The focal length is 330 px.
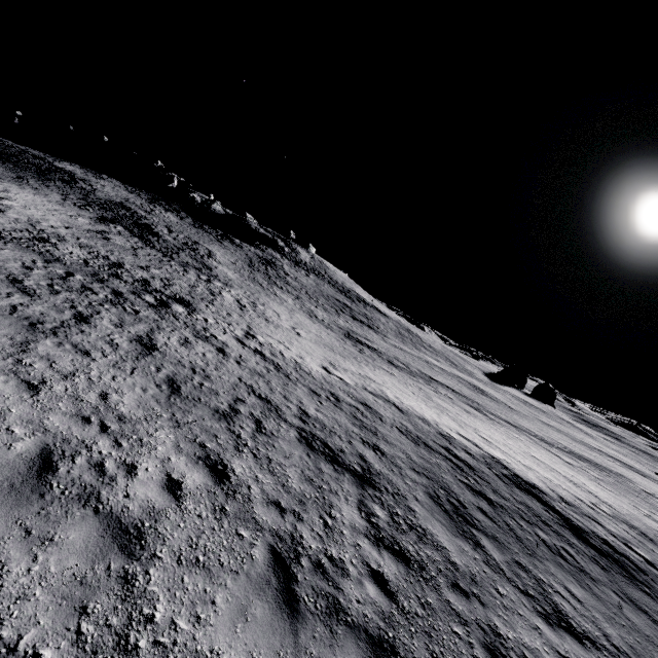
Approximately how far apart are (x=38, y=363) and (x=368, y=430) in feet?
32.3

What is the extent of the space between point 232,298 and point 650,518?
29.5m

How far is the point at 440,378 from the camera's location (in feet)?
122

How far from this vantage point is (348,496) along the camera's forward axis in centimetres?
795

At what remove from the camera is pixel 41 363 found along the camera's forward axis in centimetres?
736

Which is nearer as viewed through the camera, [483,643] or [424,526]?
[483,643]

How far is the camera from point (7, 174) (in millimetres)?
31391

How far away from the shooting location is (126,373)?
8602 millimetres

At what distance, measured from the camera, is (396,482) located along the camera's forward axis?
31.3 ft

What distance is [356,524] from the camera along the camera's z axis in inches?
281

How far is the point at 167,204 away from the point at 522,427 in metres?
63.7

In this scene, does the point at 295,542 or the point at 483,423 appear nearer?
the point at 295,542

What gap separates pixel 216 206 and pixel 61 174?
3349cm

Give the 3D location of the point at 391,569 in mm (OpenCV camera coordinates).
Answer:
(1210, 4672, 6402)

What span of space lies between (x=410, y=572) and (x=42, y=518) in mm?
6307

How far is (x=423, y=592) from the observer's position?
20.4ft

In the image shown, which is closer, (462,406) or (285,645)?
(285,645)

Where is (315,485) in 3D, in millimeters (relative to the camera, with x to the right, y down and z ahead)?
(-326, 3680, 7723)

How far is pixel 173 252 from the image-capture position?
33.9 meters

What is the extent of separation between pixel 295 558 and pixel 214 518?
1.54 m

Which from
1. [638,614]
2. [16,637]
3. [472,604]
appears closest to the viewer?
[16,637]

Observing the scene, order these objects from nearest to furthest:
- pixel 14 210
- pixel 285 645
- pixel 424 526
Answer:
pixel 285 645, pixel 424 526, pixel 14 210

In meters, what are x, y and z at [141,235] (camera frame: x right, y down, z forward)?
(-19.32, -9.58, 33.88)
